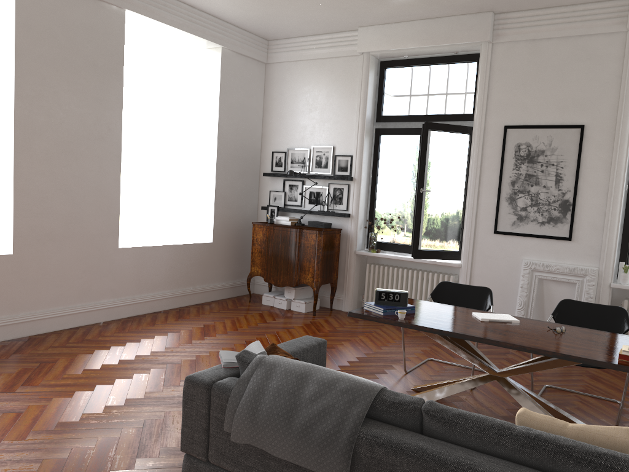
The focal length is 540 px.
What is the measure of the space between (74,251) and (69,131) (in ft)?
4.31

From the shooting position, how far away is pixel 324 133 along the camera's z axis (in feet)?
26.4

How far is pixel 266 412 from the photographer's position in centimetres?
270

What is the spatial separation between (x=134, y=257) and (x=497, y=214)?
14.9 feet

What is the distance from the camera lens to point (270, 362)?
115 inches

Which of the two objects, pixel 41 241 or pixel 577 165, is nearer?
pixel 41 241

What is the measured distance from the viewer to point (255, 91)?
27.6 feet

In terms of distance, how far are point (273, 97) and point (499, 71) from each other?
3.45 meters

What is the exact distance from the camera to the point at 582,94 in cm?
618

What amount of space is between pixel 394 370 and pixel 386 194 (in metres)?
3.18

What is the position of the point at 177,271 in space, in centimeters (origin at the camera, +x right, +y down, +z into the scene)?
(-188, 32, 744)

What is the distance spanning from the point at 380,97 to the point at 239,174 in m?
2.39

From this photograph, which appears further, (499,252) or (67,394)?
(499,252)

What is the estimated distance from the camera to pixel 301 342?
12.5 feet

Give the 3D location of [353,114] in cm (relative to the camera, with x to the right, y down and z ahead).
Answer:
(56, -190, 776)

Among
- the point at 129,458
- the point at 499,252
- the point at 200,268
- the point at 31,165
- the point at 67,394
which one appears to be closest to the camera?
the point at 129,458

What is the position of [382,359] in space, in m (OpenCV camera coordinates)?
(0.72, 1.18, 5.72)

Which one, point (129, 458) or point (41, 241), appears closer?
point (129, 458)

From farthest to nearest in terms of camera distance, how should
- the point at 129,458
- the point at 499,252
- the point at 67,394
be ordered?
the point at 499,252, the point at 67,394, the point at 129,458

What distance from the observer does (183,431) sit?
3.05 meters

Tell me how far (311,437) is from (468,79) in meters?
5.91

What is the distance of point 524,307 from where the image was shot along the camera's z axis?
6.50 meters

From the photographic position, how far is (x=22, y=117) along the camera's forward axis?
5450 millimetres
